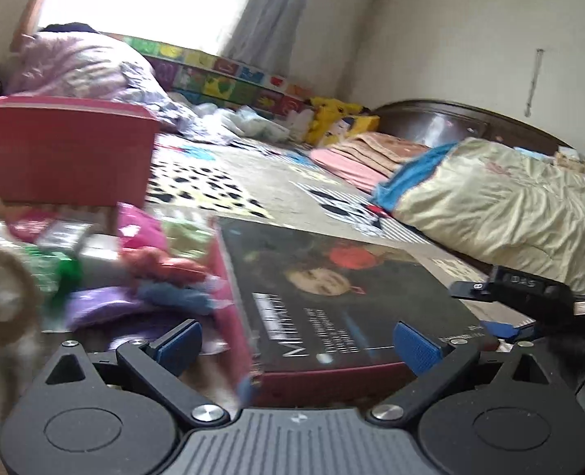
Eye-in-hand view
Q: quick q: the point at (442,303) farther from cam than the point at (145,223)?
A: Yep.
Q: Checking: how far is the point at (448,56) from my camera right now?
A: 1361 millimetres from the camera.
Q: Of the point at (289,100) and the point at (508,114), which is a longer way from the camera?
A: The point at (289,100) is farther.
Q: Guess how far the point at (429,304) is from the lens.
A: Depth: 287 millimetres.
